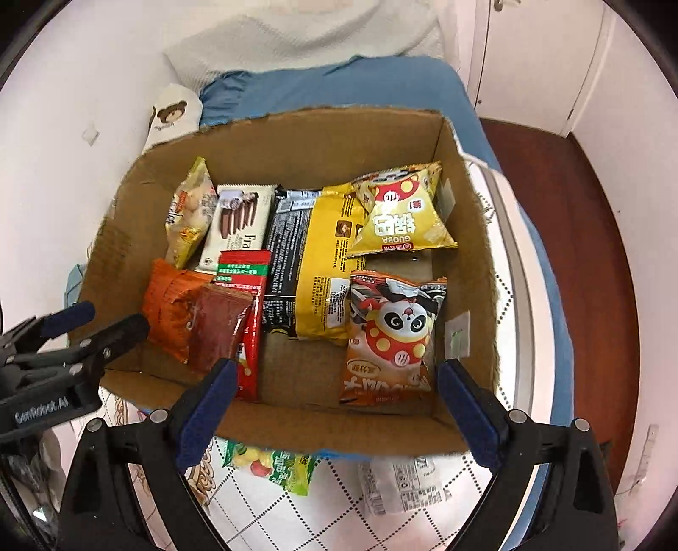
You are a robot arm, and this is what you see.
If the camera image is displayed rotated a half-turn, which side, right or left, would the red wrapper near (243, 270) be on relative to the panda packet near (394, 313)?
right

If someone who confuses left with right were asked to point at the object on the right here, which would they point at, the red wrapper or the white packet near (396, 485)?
the red wrapper

